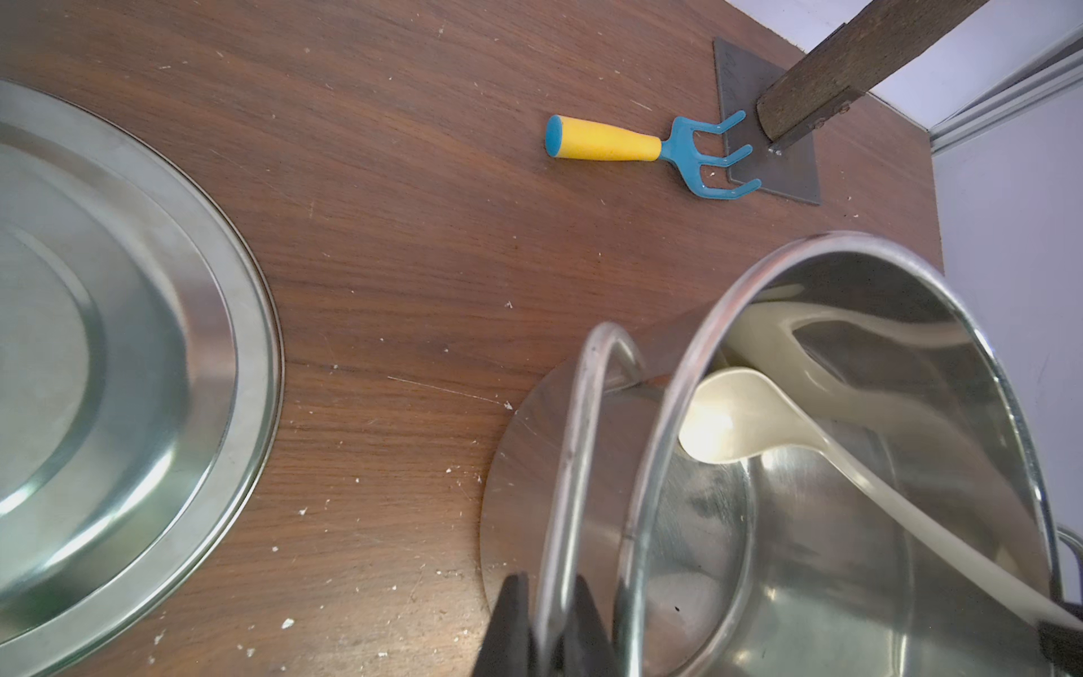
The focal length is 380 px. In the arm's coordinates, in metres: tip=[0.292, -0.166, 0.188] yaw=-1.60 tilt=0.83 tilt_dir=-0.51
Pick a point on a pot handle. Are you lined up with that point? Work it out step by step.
Pot handle: pixel (565, 469)
Where the gripper would land if lowered vertically: (424, 504)
Offset right in the image ~ -0.002 m
Offset up in the image ~ 0.024 m
Image right, in the arm's axes = (cos(yaw), sin(yaw)) = (cos(-1.60), sin(-1.60)) = (-0.029, -1.000)
Image up, in the arm's axes = (-sin(yaw), cos(yaw)) = (1.000, -0.029)
Move = offset right * image right + offset up * image up = -0.002 * (-0.029, -1.000) + 0.024 * (1.000, -0.029) = (0.024, 0.001) m
New position = tip + move = (0.292, -0.166) + (0.024, 0.001) = (0.316, -0.165) m
Distance to move = sqrt(0.024**2 + 0.001**2) = 0.024 m
Lined up (within 0.02 m)? 0.024 >= 0.02, so no
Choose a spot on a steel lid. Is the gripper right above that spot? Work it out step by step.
Steel lid: pixel (176, 351)
Where the gripper would land if lowered vertically: (424, 504)
Offset right in the image ~ -0.128 m
Offset up in the image ~ 0.077 m
Image right, in the arm's axes = (cos(yaw), sin(yaw)) = (cos(-1.60), sin(-1.60)) = (-0.029, -1.000)
Image up, in the arm's axes = (-sin(yaw), cos(yaw)) = (1.000, -0.029)
Move = offset right * image right + offset up * image up = -0.128 * (-0.029, -1.000) + 0.077 * (1.000, -0.029) = (0.081, 0.126) m
New position = tip + move = (0.292, -0.166) + (0.081, 0.126) = (0.373, -0.040) m
Distance to move = sqrt(0.081**2 + 0.126**2) = 0.150 m
Lined up (within 0.02 m)? 0.150 >= 0.02, so no
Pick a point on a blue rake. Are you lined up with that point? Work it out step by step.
Blue rake: pixel (644, 150)
Where the gripper would land if lowered vertically: (424, 504)
Offset right in the image ~ 0.159 m
Offset up in the image ~ 0.267 m
Image right, in the arm's axes = (cos(yaw), sin(yaw)) = (cos(-1.60), sin(-1.60)) = (-0.029, -1.000)
Image up, in the arm's axes = (-sin(yaw), cos(yaw)) = (1.000, -0.029)
Move = offset right * image right + offset up * image up = 0.159 * (-0.029, -1.000) + 0.267 * (1.000, -0.029) = (0.262, -0.167) m
New position = tip + move = (0.292, -0.166) + (0.262, -0.167) = (0.554, -0.333) m
Distance to move = sqrt(0.262**2 + (-0.167)**2) = 0.311 m
Lined up (within 0.02 m)? 0.311 >= 0.02, so no
